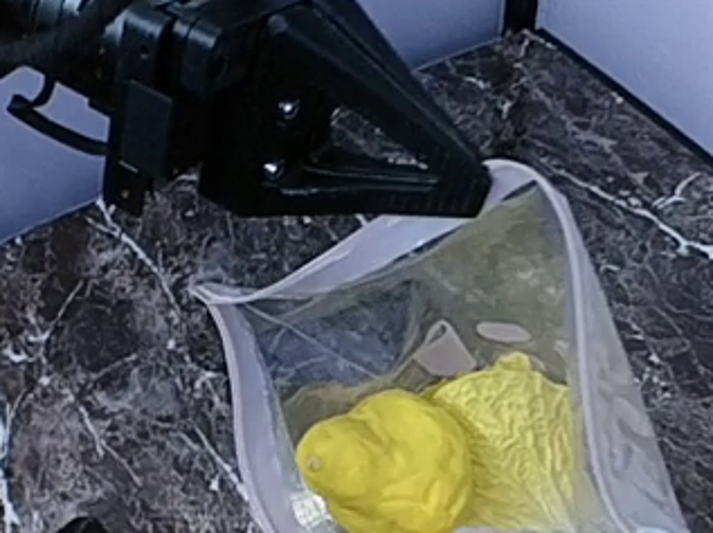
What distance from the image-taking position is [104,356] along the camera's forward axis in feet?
1.89

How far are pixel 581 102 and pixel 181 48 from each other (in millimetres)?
632

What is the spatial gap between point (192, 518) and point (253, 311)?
11.21 inches

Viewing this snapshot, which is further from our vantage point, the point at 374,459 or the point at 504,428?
the point at 504,428

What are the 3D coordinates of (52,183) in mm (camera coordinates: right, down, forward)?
(-299, -76, 716)

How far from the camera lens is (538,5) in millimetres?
849

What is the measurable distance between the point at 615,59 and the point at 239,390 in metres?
0.66

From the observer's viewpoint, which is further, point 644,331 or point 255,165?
point 644,331

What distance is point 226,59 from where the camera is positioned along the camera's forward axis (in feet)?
0.65

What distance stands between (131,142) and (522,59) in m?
0.67

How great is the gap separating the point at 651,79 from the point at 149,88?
2.205 ft

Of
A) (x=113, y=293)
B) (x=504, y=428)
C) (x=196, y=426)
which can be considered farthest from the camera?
(x=113, y=293)

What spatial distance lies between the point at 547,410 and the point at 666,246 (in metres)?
0.34

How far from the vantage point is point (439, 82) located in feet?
2.55

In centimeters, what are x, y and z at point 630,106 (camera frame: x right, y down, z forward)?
(28.1, -16.2, 74.3)

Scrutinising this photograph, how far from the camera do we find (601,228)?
0.64m

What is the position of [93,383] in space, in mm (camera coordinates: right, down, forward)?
(-200, 91, 560)

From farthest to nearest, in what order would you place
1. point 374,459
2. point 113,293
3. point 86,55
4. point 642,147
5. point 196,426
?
point 642,147, point 113,293, point 196,426, point 374,459, point 86,55

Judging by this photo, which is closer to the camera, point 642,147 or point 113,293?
point 113,293

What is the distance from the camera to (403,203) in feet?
0.76

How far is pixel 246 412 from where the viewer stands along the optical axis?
0.883 feet

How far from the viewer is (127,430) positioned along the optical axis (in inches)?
21.02

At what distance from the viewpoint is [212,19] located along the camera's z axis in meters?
0.19
